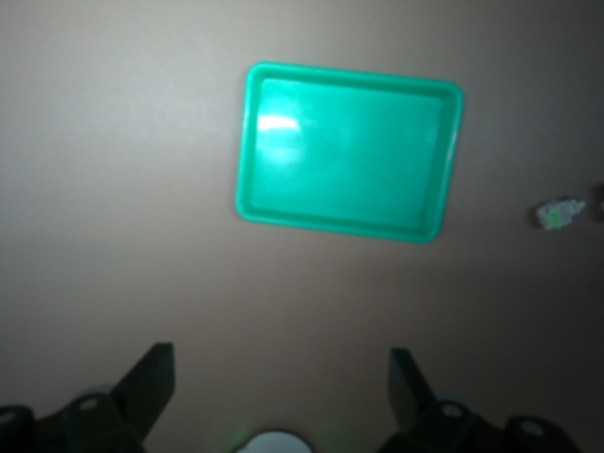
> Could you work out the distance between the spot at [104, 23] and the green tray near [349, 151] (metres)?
0.448 m
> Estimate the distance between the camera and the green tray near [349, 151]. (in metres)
0.603 m
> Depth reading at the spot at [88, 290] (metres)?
0.681 m
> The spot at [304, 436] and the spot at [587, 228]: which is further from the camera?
the spot at [304, 436]
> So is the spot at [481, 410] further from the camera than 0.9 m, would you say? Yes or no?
no
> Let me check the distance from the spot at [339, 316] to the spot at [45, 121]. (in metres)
0.613 m
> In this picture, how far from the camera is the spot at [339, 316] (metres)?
0.658 m
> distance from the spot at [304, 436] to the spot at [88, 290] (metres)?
0.499 m
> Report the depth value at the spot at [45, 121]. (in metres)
0.626 m
